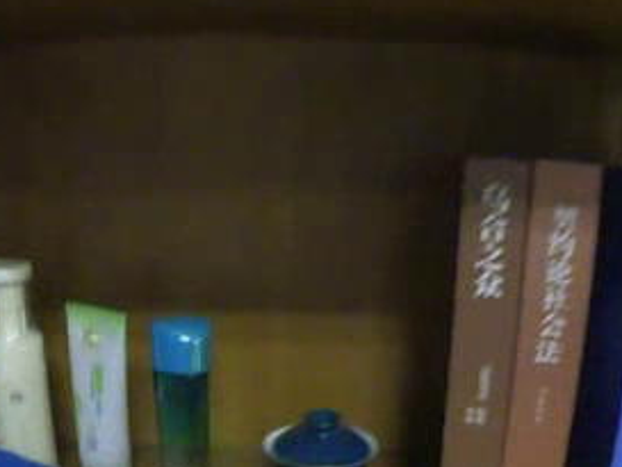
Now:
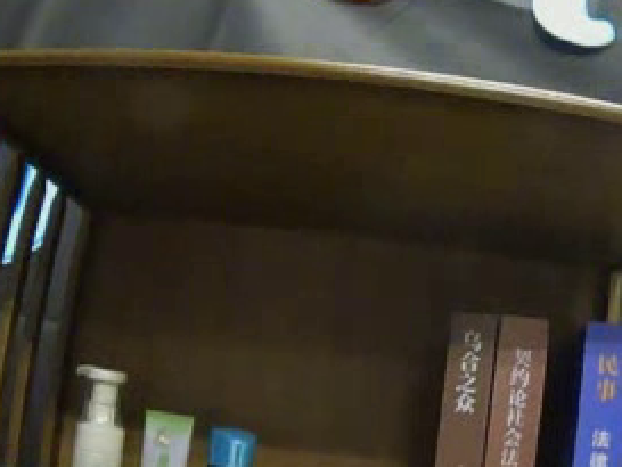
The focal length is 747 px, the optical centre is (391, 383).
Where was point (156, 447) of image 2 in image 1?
[86, 352]
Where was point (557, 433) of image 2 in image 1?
[609, 318]
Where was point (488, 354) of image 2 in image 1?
[518, 216]
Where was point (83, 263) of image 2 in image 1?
out of view
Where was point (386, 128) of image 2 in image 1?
out of view
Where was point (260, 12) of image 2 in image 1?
out of view
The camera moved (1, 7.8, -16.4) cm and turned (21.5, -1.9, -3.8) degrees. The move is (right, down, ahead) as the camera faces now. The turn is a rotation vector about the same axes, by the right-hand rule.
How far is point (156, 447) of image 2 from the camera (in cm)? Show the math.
Match in image 1: (86, 352)
Lens distortion: too large to triangulate
Estimated depth ≈ 61.4 cm
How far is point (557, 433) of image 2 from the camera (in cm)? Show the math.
Match in image 1: (609, 318)
Lens distortion: too large to triangulate
Estimated depth ≈ 58.3 cm
